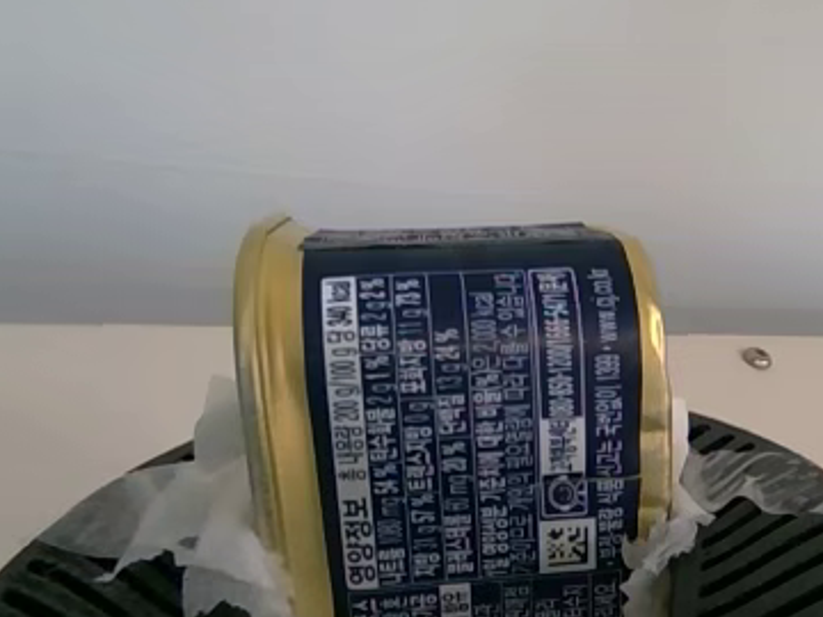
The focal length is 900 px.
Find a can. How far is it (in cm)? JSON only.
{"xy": [499, 577], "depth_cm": 10.4}
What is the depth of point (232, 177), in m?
0.33
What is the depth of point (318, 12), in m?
0.30
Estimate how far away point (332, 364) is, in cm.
9.6
